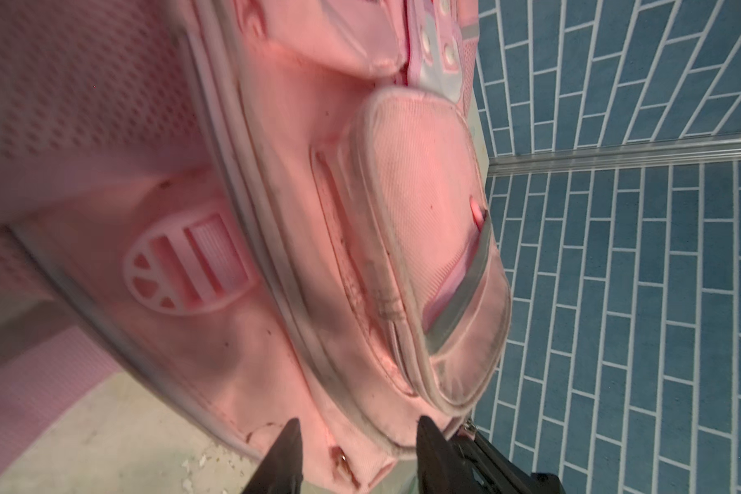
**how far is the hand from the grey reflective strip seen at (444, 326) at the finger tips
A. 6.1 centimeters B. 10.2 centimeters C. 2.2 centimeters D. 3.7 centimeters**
A.

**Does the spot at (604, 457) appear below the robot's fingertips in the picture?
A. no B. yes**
B.

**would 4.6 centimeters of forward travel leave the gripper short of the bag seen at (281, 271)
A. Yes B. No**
B.

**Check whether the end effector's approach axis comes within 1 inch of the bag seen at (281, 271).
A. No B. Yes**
A.

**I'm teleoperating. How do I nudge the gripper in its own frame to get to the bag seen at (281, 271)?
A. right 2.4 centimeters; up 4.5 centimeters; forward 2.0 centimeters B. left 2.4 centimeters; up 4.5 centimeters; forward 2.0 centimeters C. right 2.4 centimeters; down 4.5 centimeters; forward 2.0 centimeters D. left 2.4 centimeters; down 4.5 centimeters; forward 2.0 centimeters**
B.

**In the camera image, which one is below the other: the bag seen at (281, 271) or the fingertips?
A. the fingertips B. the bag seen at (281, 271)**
A.

